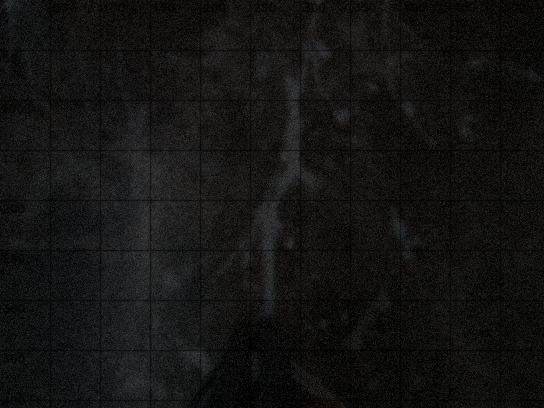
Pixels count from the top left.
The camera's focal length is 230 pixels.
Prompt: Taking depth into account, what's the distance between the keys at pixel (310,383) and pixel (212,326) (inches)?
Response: ~2.0in

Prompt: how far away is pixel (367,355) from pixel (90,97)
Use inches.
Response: ~7.3in

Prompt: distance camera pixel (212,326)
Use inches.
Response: ~4.1in

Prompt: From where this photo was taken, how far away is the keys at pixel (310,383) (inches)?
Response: ~4.2in

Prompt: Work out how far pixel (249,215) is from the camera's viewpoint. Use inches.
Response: ~4.5in

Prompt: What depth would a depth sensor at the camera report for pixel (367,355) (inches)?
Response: ~4.5in

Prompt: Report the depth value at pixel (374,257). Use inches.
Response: ~4.7in

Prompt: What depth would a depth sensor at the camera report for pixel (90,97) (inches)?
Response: ~4.4in

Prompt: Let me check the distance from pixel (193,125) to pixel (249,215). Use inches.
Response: ~2.1in

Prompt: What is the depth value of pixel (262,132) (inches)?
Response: ~4.8in

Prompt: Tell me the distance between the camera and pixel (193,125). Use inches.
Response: ~4.6in

